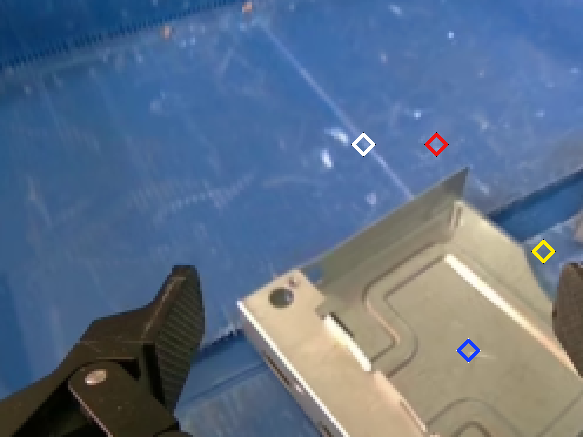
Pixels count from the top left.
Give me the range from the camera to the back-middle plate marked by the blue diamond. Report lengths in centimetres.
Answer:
19
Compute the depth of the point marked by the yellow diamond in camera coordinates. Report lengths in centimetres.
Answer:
22
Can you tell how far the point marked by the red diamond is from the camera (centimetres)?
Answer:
26
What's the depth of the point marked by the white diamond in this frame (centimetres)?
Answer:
26
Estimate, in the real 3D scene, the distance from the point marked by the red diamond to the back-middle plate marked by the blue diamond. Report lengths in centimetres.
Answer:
11
